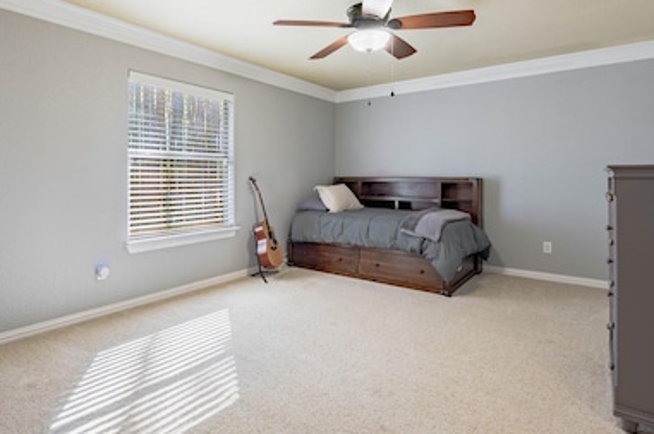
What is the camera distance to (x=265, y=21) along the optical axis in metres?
3.17

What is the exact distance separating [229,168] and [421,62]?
2.36m

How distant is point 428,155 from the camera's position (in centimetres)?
523

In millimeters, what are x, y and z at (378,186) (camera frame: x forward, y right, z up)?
(5521, 659, 438)

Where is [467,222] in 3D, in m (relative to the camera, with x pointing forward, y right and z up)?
(4.44, 1.44, -0.02)

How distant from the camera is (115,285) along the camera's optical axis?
337 cm

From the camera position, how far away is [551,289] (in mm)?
4251

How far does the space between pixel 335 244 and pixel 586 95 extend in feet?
9.78

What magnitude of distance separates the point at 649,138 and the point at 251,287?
4030 mm

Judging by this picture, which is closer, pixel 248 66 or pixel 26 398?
pixel 26 398

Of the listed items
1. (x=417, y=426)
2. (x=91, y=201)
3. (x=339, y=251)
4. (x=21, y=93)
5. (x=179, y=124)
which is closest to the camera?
(x=417, y=426)

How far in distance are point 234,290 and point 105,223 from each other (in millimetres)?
1355

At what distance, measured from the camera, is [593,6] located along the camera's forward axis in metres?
3.03

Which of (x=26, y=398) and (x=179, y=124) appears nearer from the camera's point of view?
(x=26, y=398)

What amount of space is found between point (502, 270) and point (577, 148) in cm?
152

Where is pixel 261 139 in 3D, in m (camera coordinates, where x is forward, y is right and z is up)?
(4.68, -0.76, 0.91)

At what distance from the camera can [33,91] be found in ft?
8.95

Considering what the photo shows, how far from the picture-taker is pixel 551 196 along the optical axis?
4512 millimetres

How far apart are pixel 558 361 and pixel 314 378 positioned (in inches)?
57.4

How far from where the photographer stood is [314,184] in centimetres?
553

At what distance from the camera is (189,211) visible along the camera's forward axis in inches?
158

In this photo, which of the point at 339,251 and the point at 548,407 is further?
the point at 339,251

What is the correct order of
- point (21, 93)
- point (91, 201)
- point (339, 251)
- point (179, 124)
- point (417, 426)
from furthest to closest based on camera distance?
point (339, 251) > point (179, 124) > point (91, 201) > point (21, 93) > point (417, 426)
